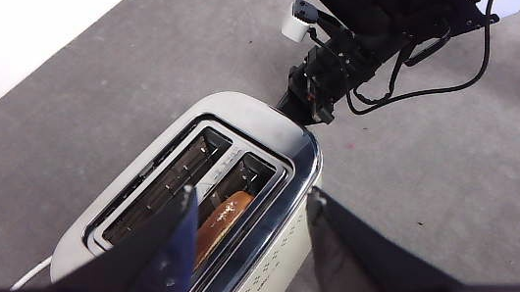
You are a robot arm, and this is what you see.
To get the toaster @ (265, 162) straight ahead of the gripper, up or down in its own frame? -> Down
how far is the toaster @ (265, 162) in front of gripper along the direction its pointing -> 25.4 cm
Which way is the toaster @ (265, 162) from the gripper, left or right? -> Right
